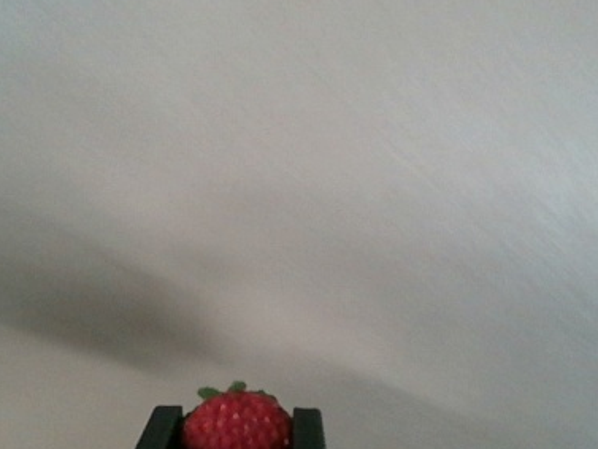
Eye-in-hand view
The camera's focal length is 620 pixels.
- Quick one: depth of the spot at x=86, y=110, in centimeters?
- It's 19.0 centimeters away.
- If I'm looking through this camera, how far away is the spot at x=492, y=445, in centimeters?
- Estimated at 22.6 centimeters.
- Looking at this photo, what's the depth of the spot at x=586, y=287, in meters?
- Approximately 0.215 meters.
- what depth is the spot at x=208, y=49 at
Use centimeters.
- I'd say 18.9 centimeters.
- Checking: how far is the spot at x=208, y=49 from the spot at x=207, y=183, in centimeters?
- roughly 4.1 centimeters
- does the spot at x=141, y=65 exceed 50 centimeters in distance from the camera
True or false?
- False.
